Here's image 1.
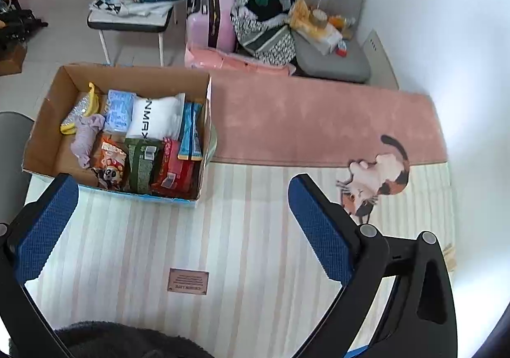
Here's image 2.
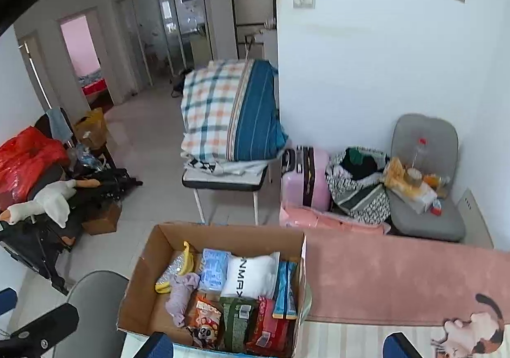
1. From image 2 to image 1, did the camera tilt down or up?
down
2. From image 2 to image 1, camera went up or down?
down
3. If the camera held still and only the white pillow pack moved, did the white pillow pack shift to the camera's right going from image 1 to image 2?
yes
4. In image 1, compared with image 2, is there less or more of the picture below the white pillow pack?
more
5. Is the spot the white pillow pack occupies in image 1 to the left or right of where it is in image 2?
left
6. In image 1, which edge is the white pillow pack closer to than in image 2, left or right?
left
